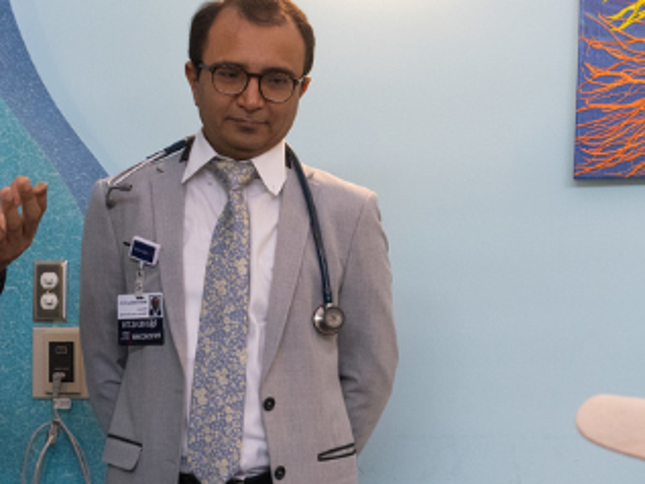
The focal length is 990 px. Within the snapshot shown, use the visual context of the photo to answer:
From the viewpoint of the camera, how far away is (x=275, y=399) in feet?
5.91

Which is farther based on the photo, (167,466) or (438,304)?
(438,304)

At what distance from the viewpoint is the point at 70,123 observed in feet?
8.45

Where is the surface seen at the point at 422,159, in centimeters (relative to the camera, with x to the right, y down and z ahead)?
(25, -21, 251)

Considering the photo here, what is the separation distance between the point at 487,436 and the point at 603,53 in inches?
38.7

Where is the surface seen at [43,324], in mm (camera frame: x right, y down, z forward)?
(-723, 213, 2544)

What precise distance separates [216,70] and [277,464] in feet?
2.44

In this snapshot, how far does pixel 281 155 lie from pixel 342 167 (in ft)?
1.86

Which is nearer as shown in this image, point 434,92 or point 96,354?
point 96,354

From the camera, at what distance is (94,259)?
77.9 inches

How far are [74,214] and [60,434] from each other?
57cm

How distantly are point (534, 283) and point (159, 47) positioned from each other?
114cm

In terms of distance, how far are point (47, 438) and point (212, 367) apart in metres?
0.90

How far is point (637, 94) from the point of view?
241cm

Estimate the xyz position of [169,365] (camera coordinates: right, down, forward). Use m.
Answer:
(-0.29, 0.23, 1.84)

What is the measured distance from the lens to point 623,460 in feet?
8.07

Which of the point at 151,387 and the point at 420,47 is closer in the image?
the point at 151,387

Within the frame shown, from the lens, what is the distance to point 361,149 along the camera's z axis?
99.5 inches

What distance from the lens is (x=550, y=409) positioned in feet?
8.10

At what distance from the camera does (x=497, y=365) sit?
2.48 meters

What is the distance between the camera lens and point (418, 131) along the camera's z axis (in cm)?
251
